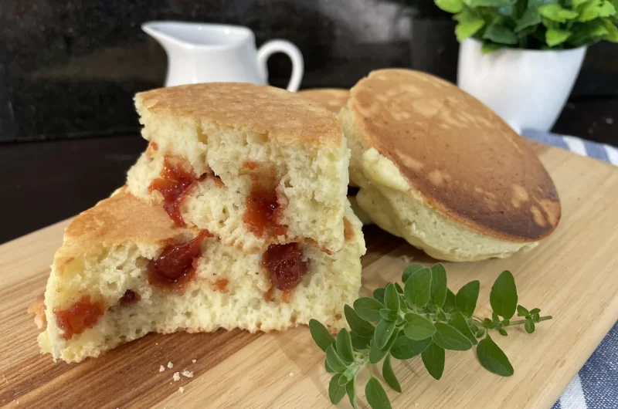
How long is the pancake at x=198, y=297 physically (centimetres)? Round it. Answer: about 10 centimetres
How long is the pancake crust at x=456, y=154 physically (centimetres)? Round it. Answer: about 9 centimetres
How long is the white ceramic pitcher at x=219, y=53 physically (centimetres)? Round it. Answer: about 8 centimetres
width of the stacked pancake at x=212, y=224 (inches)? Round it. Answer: about 3 inches
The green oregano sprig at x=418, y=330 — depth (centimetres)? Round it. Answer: about 18 centimetres
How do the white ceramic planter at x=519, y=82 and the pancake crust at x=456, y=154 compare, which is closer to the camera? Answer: the pancake crust
